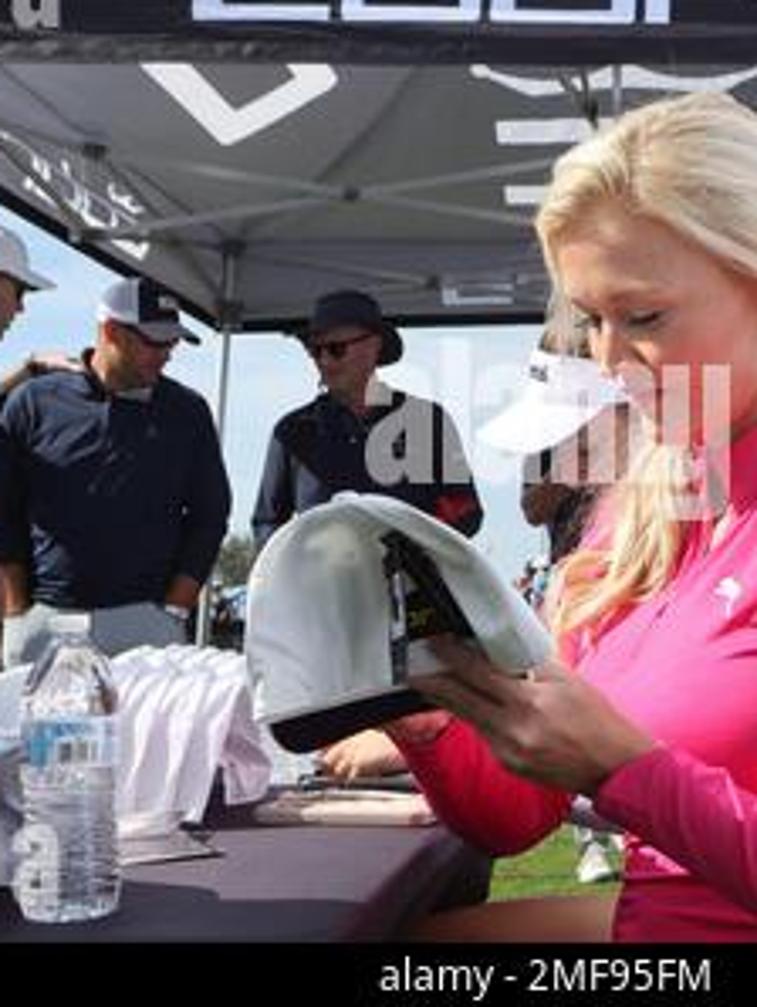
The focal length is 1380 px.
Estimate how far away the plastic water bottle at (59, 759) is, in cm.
120.5
